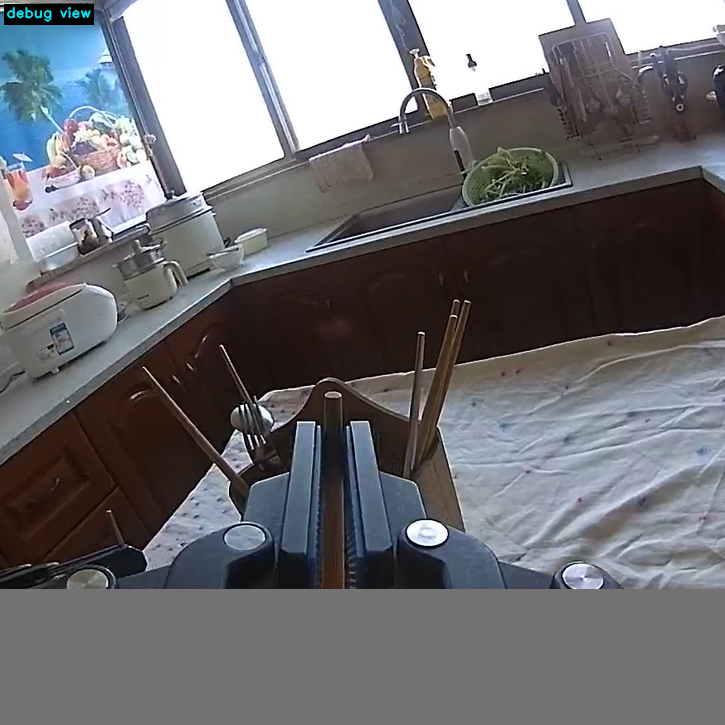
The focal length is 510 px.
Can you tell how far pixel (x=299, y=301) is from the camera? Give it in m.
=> 1.56
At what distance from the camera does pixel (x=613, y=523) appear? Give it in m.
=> 0.35
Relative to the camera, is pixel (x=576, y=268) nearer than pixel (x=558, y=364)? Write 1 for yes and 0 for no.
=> 0
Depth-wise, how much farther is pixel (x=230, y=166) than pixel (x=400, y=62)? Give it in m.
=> 0.43
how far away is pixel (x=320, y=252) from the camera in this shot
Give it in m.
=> 1.49
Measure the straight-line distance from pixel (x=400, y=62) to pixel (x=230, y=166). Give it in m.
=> 0.95
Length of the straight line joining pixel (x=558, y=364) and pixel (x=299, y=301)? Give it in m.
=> 1.08
